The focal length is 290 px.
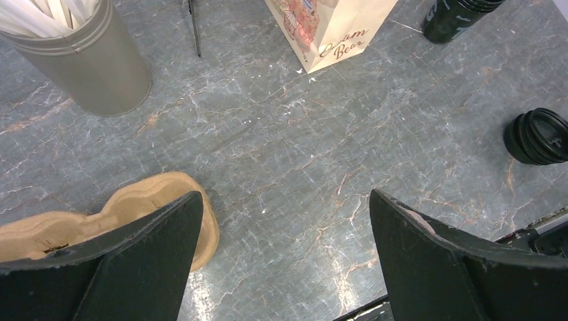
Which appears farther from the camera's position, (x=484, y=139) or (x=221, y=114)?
(x=484, y=139)

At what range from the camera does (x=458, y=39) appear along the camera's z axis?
53.6 centimetres

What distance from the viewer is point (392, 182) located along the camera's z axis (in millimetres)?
433

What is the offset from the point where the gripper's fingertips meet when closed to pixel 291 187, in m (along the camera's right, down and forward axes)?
(0.006, 0.018, 0.257)

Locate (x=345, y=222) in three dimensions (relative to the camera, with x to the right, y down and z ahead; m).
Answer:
(0.080, 0.085, 0.405)

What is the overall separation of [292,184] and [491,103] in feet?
1.281

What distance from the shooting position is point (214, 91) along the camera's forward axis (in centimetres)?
42.7

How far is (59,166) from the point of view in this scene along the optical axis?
365mm

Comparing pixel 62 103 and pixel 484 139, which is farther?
pixel 484 139

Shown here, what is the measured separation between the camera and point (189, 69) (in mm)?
431

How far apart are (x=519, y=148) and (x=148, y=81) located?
1.899ft

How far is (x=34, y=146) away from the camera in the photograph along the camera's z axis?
36.7 centimetres

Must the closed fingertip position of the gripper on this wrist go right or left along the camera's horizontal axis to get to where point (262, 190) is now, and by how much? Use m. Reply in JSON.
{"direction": "left", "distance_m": 0.033}

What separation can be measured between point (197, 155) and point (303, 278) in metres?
0.216

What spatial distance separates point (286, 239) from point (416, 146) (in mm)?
252

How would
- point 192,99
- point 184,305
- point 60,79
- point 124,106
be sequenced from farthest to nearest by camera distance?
point 192,99
point 124,106
point 184,305
point 60,79

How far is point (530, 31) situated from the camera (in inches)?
22.63

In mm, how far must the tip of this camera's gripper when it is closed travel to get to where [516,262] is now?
103

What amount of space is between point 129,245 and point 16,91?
453mm

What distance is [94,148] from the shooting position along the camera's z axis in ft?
1.239

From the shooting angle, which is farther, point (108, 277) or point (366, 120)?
point (366, 120)

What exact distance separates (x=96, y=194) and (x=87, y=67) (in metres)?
0.159

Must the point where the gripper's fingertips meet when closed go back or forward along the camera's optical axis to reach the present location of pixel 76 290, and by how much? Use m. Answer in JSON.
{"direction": "back", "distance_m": 0.089}

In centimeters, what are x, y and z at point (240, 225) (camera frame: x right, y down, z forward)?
(-6.3, 8.5, 38.1)

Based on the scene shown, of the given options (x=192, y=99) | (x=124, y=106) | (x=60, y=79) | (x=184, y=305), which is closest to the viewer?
(x=60, y=79)

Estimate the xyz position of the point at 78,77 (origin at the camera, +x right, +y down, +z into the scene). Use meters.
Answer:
(-0.223, -0.090, 0.304)

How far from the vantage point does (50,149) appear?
36.9 cm
